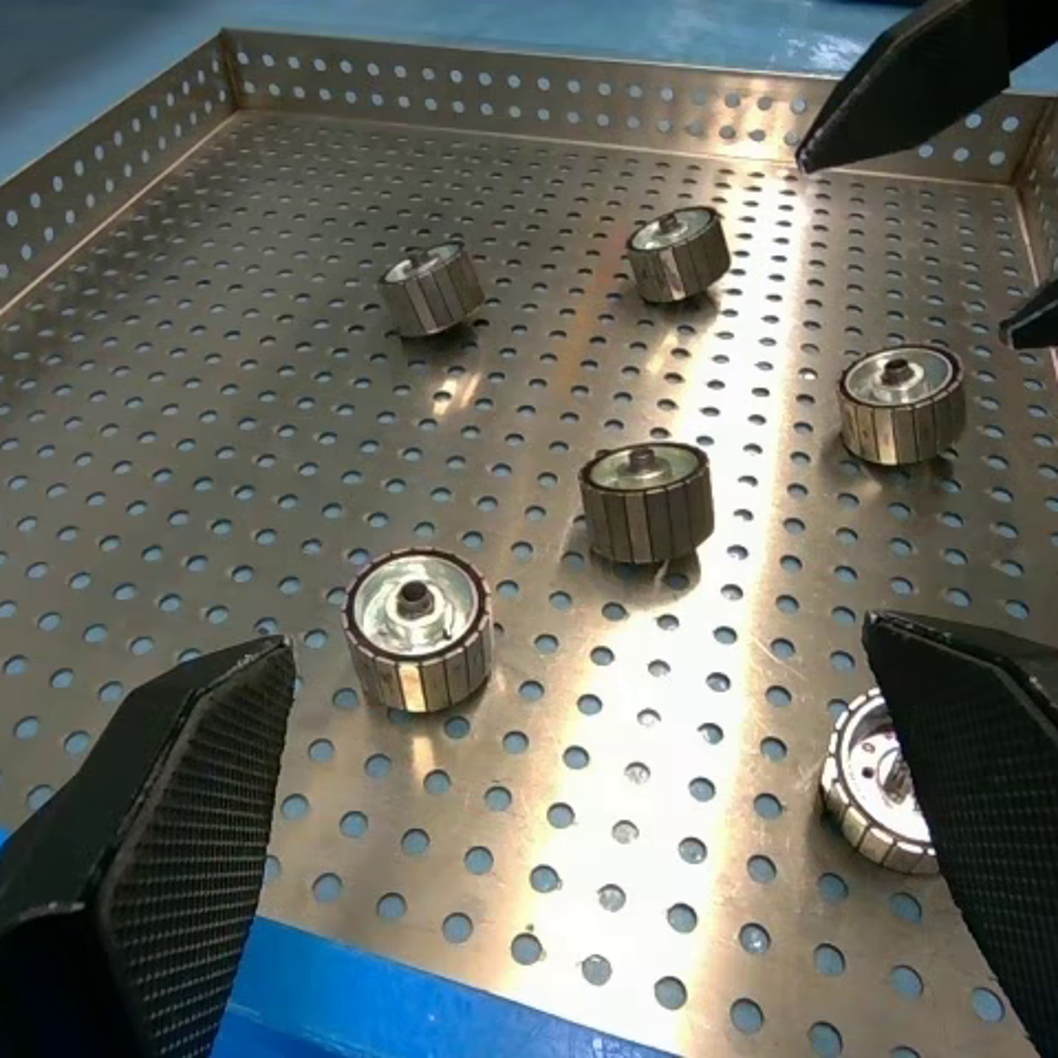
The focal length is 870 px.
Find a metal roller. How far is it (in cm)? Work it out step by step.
Position in the image: (644, 494)
Edges: (585, 510), (710, 496)
Apparent size = sqrt((710 - 585)^2 + (510 - 496)^2) = 126 px
Real size: about 3.4 cm
Distance from the camera = focal length * real size / apparent size = 870 * 3.4 / 126 = 23.5 cm
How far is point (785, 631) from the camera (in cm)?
22.8
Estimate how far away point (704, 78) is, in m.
0.395
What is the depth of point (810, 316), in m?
0.319
